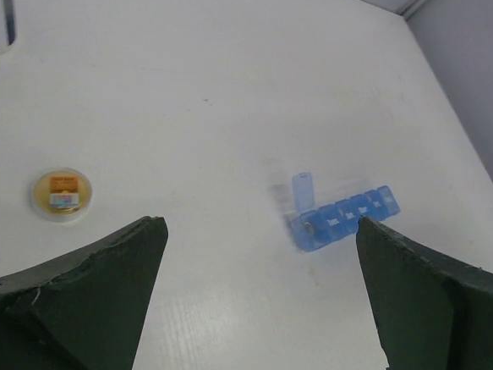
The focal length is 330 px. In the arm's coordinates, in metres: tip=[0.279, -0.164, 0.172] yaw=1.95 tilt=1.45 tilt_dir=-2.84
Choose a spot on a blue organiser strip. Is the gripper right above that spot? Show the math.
Blue organiser strip: pixel (319, 227)
Going straight down, the gripper lands at: (160, 292)
Gap right in the image ≈ 0.147 m
Gap up in the image ≈ 0.080 m
Image right, in the arm's axes = (cos(yaw), sin(yaw)) = (cos(1.95), sin(1.95)) = (-0.370, 0.929)
Image up, in the arm's axes = (-sin(yaw), cos(yaw)) = (-0.929, -0.370)
Move = gap right · image right + gap up · image up = 0.147 · (-0.370, 0.929) + 0.080 · (-0.929, -0.370) = (-0.129, 0.107) m
New position = tip + move = (0.279, -0.164) + (-0.129, 0.107) = (0.150, -0.057) m
Length of the move = √((-0.129)² + 0.107²) = 0.168 m
Lined up (within 0.02 m)? 0.168 ≥ 0.02, so no
